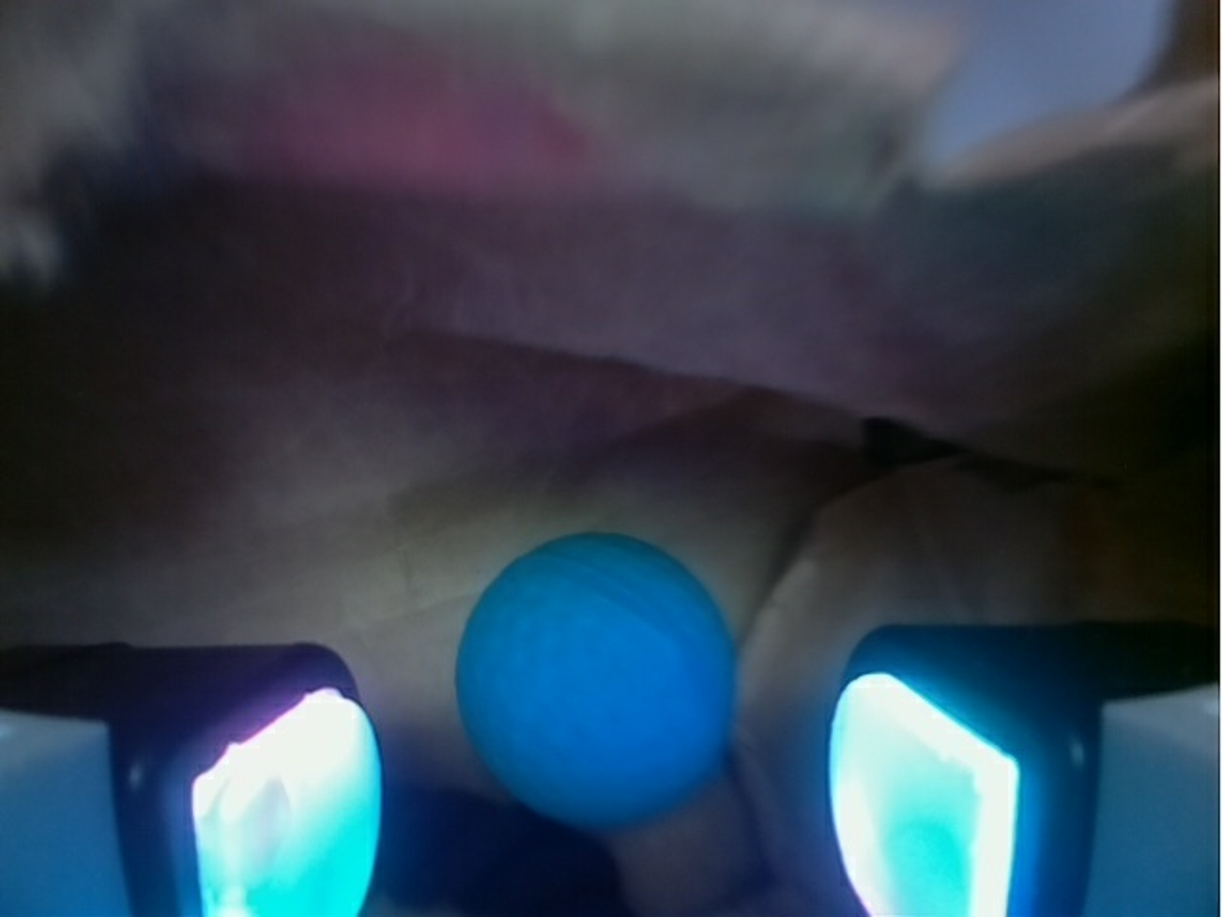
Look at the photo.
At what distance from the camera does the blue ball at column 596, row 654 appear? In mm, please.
That's 84mm.
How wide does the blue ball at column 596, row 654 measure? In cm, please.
That'd be about 4.0cm.
